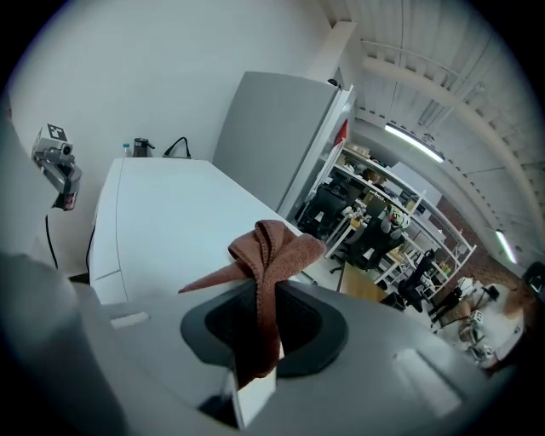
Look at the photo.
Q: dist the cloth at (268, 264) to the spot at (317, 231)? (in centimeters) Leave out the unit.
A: 223.3
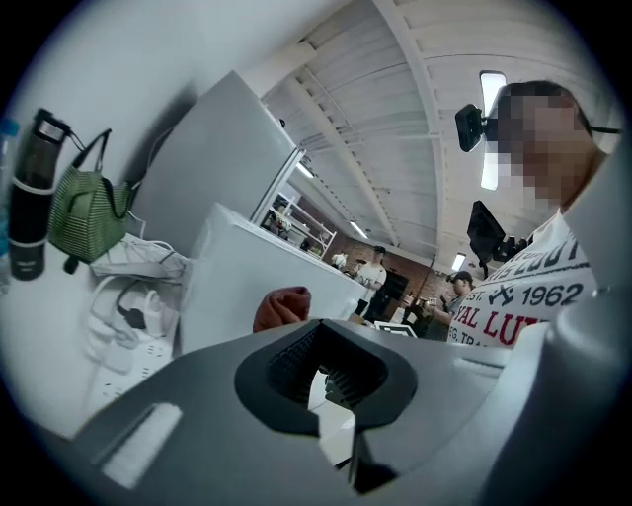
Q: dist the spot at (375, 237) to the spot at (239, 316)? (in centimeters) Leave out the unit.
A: 451.1
